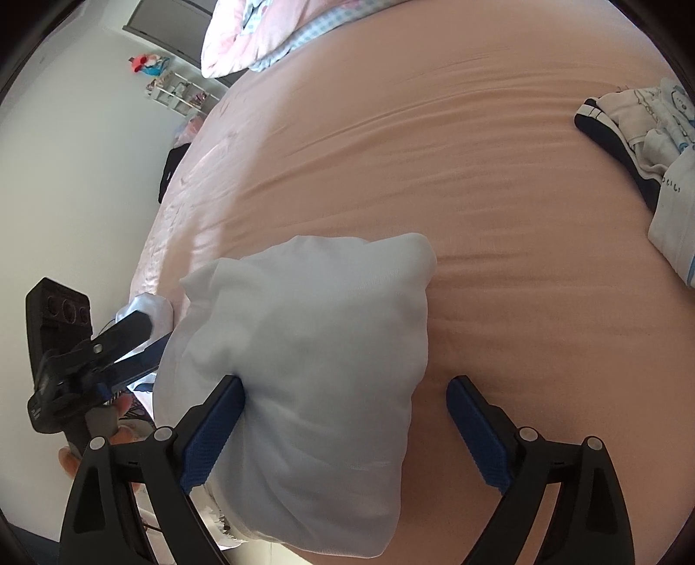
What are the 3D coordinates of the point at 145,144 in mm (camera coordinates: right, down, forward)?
(-1688, -1331, 1465)

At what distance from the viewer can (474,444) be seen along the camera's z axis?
81 mm

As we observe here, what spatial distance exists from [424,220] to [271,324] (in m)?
0.10

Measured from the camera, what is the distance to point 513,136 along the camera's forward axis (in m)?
0.12

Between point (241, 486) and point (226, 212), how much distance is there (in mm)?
333

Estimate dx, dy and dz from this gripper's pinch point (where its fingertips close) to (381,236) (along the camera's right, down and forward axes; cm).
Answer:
(2.0, -7.7, 3.2)

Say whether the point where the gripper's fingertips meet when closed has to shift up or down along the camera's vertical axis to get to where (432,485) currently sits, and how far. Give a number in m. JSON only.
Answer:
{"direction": "down", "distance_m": 0.051}

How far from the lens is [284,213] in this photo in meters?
0.23

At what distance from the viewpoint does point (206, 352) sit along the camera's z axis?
0.13 metres

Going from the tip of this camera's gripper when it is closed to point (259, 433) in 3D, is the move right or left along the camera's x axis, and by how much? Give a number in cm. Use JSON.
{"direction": "left", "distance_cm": 4.1}

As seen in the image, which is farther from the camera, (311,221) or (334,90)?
(334,90)

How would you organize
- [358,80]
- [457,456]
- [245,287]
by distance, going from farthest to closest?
1. [358,80]
2. [245,287]
3. [457,456]

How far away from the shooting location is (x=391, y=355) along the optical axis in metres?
0.10

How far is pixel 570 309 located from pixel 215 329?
175 mm

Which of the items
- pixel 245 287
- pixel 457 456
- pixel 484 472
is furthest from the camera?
pixel 245 287

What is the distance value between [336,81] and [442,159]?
0.26 meters

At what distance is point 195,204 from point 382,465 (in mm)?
559

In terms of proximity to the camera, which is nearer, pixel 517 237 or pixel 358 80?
pixel 517 237

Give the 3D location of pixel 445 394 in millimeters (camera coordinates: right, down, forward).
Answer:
(46, 43, 114)

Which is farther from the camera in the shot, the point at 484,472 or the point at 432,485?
the point at 432,485

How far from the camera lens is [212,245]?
1.058 ft

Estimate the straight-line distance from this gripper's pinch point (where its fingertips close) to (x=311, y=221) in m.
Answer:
0.13

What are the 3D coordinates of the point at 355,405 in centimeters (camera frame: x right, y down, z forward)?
(0.3, 3.9, 9.6)

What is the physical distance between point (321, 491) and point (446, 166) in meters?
0.19

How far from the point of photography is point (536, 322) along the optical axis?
0.10 meters

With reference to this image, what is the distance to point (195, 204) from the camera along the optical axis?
455 mm

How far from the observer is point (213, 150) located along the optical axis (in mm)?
542
